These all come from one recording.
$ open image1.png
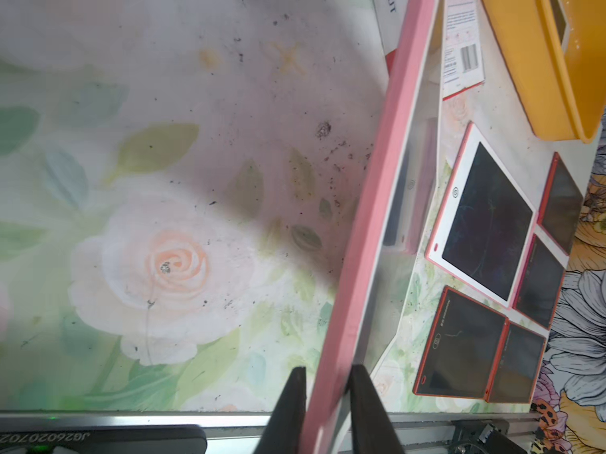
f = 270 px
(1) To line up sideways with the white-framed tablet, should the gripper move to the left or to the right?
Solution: right
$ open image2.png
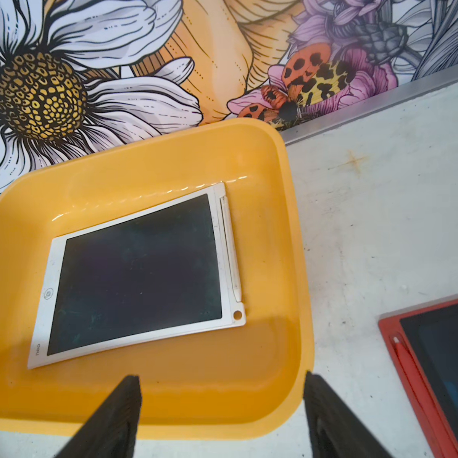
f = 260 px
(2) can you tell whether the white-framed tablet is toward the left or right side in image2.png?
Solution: left
